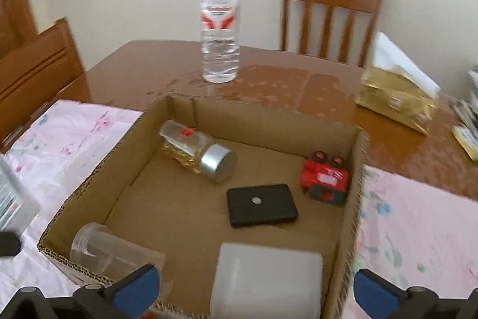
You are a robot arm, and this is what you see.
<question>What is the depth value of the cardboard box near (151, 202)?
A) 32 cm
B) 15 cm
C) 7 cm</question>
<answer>A</answer>
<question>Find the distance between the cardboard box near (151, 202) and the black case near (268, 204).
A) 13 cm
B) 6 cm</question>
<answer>A</answer>
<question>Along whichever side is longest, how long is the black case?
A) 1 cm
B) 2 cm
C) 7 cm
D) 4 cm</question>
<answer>C</answer>
